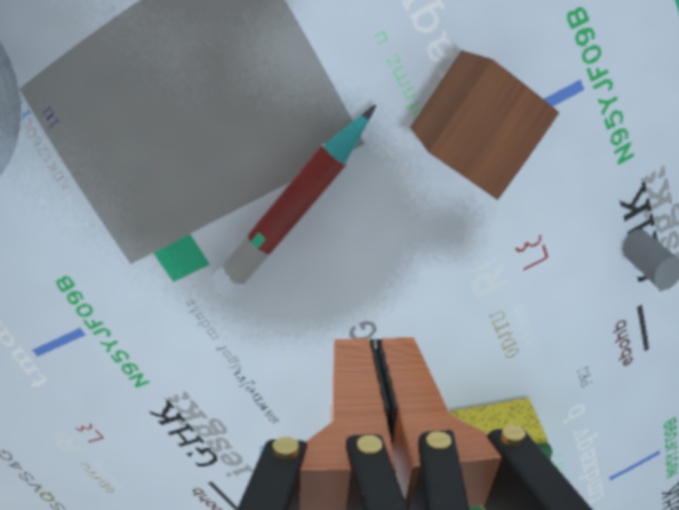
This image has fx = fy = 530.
How far into the scene is the block at (482, 121), counting from the camera?
15.1 cm.
How far into the scene is the marker at (289, 208), counting from the camera?
18.7 cm.
How far into the scene is the cap at (652, 260), counting from the camera?
19.0 cm.
How far into the scene is the surface at (97, 92), counting from the camera?
17.6 cm.
